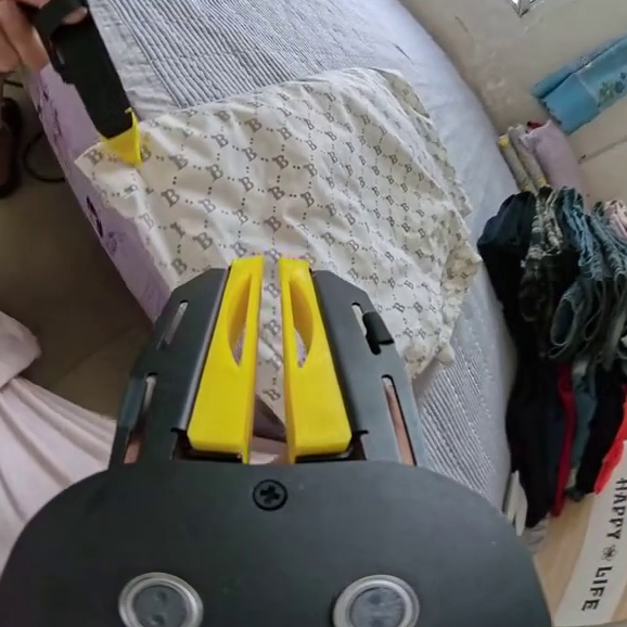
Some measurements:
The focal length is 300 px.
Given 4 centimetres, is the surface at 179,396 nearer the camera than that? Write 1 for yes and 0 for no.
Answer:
0
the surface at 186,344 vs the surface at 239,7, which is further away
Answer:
the surface at 239,7
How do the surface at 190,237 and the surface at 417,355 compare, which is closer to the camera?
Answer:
the surface at 190,237
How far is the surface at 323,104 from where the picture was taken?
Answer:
27.3 centimetres
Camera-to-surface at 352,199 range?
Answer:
28.4 centimetres
